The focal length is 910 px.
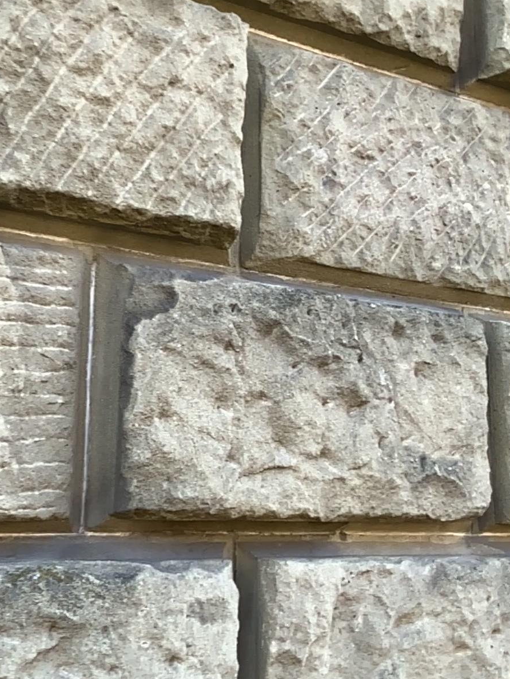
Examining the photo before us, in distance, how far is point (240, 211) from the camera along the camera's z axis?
1718mm

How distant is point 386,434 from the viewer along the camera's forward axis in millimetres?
1753

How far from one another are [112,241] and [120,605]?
0.63 metres

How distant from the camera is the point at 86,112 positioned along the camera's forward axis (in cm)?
150

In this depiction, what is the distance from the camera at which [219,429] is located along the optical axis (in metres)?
1.54

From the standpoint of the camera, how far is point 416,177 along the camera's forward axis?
1.98 m

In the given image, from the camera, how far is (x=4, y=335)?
140 centimetres

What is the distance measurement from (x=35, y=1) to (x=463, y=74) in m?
1.09

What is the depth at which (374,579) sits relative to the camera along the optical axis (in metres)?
1.71

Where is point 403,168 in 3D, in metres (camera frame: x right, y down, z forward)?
(0.32, -0.37, 1.96)

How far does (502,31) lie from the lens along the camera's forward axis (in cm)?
218

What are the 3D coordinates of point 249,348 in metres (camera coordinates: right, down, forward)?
(-0.01, 0.02, 1.60)

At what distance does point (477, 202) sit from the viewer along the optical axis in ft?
6.79

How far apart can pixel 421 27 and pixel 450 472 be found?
0.98 metres

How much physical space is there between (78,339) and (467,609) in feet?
3.03

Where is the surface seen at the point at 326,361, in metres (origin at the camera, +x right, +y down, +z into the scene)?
(0.13, 0.04, 1.70)
